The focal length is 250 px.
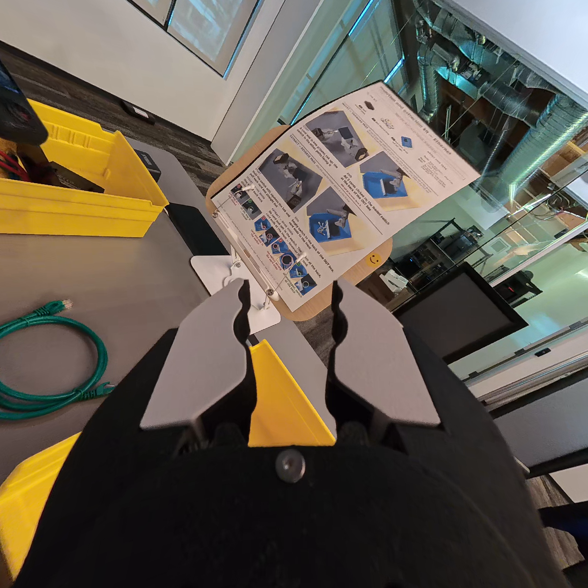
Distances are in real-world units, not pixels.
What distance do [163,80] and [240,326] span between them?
3.53 metres

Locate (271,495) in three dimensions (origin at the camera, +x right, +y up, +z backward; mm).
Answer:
(-4, -38, -46)

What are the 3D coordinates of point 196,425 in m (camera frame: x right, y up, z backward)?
(-0.025, -0.033, -0.062)

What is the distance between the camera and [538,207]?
408.0cm

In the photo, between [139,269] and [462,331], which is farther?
[462,331]

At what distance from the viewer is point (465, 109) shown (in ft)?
14.44

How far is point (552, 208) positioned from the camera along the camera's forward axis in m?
3.65

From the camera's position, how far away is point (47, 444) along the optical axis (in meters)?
0.25

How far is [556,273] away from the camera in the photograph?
3839 millimetres

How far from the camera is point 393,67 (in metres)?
4.41

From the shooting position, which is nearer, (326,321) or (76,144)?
(76,144)

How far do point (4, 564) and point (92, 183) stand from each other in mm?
531

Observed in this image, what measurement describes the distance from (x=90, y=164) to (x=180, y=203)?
200 millimetres

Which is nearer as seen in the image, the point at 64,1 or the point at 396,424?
the point at 396,424

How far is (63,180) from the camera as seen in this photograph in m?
0.43

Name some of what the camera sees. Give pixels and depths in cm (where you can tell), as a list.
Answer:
- grey table (111,270): 41.9 cm
- instruction sheet (334,197): 43.7 cm
- coiled green cord (95,343)

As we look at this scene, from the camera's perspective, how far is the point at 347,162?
44.4 centimetres

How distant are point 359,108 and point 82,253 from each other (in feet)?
1.83
